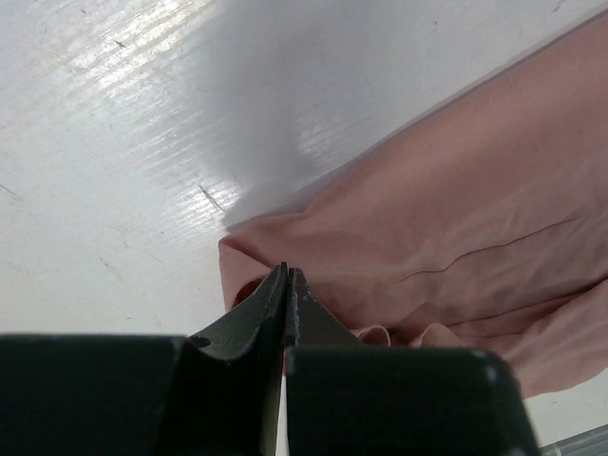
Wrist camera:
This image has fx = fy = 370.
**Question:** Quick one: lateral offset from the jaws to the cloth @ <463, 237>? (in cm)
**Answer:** 8.4 cm to the right

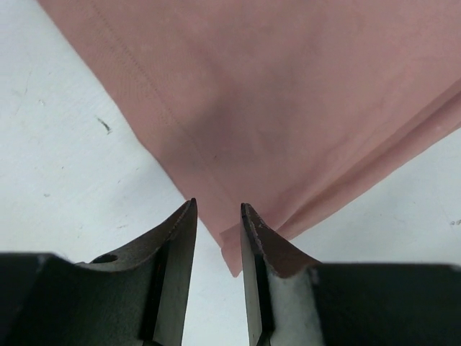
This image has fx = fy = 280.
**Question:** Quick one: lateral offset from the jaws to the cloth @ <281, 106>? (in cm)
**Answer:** 3.9 cm to the right

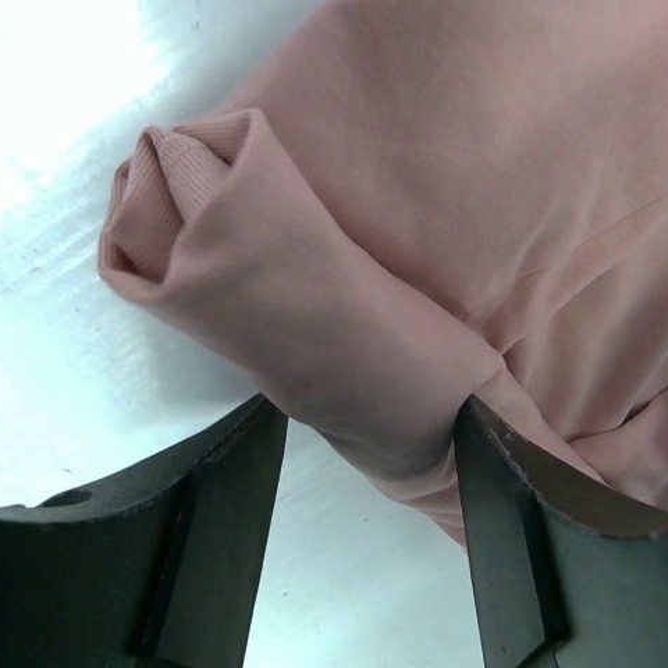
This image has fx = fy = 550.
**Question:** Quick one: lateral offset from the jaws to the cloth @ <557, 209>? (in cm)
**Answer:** 4.8 cm to the right

